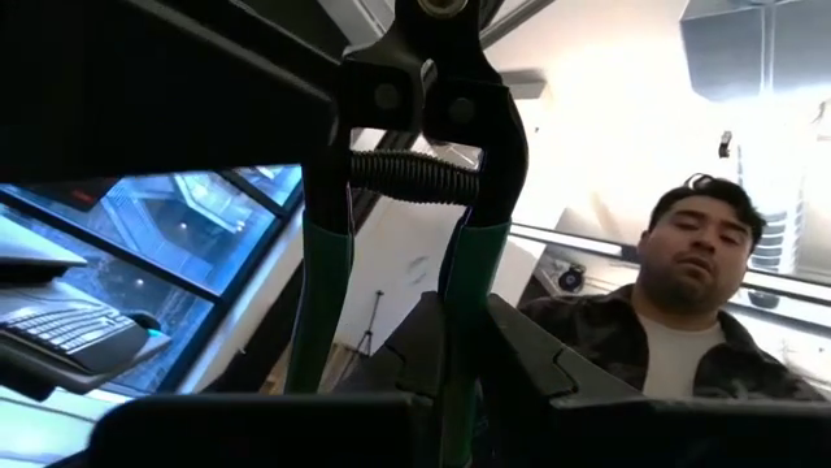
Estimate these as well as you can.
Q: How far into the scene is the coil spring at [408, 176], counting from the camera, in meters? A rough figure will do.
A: about 0.10 m
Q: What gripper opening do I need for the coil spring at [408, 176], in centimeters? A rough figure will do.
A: about 1 cm
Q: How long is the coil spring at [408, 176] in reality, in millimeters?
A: about 28 mm
